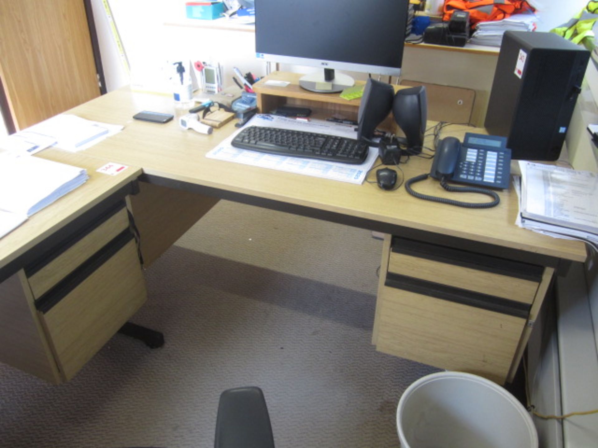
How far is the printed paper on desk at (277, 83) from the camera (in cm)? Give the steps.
Edges: (264, 82), (289, 84)
Physical size parallel to the image plane ≈ 9.7 cm
Apparent size = √((289 - 264)² + (84 - 82)²) = 25 px
Focal length ≈ 460 px
Depth = focal length · physical size / apparent size = 460 · 9.7 / 25 = 178.5 cm
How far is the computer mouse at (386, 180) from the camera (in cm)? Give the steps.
Edges: (386, 167), (386, 190)
Physical size parallel to the image plane ≈ 6.6 cm
Apparent size = 190 - 167 = 23 px
Depth = focal length · physical size / apparent size = 460 · 6.6 / 23 = 132.0 cm
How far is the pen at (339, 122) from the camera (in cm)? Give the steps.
Edges: (326, 119), (357, 123)
Physical size parallel to the image plane ≈ 11.9 cm
Apparent size = √((357 - 326)² + (123 - 119)²) = 31 px
Depth = focal length · physical size / apparent size = 460 · 11.9 / 31 = 176.6 cm
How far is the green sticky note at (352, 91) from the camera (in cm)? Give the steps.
Edges: (339, 96), (364, 90)
Physical size parallel to the image plane ≈ 8.9 cm
Apparent size = √((364 - 339)² + (96 - 90)²) = 26 px
Depth = focal length · physical size / apparent size = 460 · 8.9 / 26 = 157.5 cm
